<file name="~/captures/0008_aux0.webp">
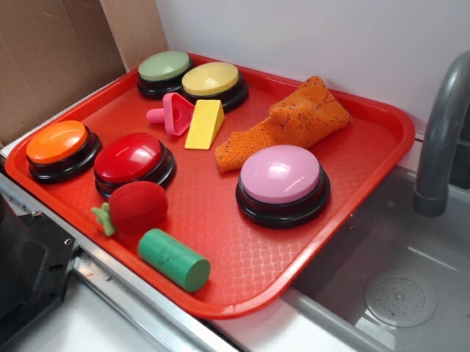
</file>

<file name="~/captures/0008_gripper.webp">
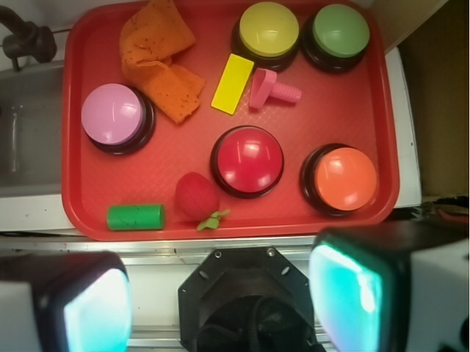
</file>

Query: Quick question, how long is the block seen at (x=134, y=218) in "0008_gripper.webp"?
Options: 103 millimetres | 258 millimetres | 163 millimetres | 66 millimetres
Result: 66 millimetres
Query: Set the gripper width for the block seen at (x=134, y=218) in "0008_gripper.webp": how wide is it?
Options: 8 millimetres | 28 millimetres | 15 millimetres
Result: 28 millimetres
